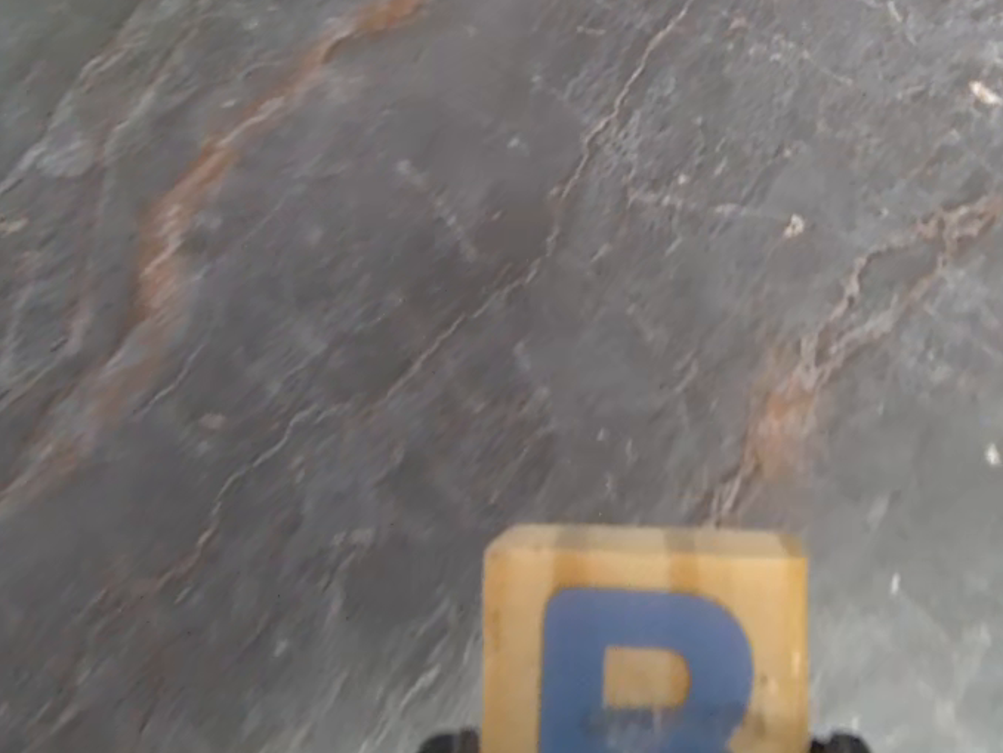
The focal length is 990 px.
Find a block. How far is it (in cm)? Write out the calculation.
Pixel: (648, 684)
Edge pixels: (483, 725), (808, 731)
Apparent span = √((808 − 483)² + (731 − 725)²) = 325 px
True span ≈ 2.9 cm
Distance = focal length × true span ÷ apparent span = 990 × 2.9 ÷ 325 = 8.8 cm
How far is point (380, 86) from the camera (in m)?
0.182
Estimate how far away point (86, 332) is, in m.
0.177
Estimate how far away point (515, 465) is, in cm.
17.1
